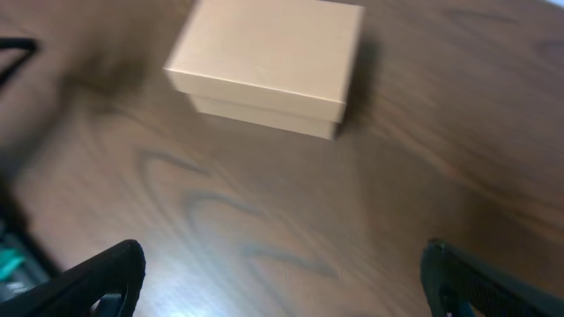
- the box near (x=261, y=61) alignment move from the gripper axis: 0.021 metres to the left and 0.038 metres up
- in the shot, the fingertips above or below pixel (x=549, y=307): above
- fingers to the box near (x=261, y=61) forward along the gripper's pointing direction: 0.247 metres
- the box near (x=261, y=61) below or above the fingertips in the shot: above
